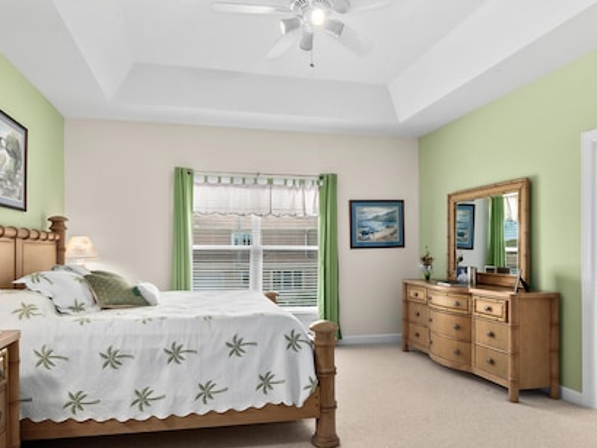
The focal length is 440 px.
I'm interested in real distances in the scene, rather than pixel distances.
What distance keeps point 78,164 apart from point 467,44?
158 inches

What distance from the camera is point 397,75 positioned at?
15.6 feet

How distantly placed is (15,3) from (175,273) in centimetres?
290

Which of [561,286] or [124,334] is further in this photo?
[561,286]

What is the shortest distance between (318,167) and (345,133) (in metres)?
0.53

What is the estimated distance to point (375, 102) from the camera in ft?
16.6

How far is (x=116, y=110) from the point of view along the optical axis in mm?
4569

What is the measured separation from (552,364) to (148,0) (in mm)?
4158

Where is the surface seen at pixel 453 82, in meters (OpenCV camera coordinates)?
(1.38, -1.26, 4.11)

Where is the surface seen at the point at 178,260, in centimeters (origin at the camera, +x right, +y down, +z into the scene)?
(-134, 42, 487)

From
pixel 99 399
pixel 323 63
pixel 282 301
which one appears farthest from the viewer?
pixel 282 301

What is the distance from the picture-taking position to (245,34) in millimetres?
3805

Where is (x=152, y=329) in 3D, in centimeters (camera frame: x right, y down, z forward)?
(-83, 60, 245)

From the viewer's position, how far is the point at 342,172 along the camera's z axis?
18.3ft

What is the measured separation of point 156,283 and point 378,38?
132 inches

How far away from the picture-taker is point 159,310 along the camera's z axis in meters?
2.99

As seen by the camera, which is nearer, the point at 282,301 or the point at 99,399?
the point at 99,399

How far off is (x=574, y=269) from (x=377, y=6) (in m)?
2.49

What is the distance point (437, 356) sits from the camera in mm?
4396

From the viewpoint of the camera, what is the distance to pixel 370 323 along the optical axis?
5.53m

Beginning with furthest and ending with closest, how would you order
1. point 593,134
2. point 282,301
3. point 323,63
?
point 282,301 > point 323,63 > point 593,134

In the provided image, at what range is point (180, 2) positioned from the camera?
330 centimetres
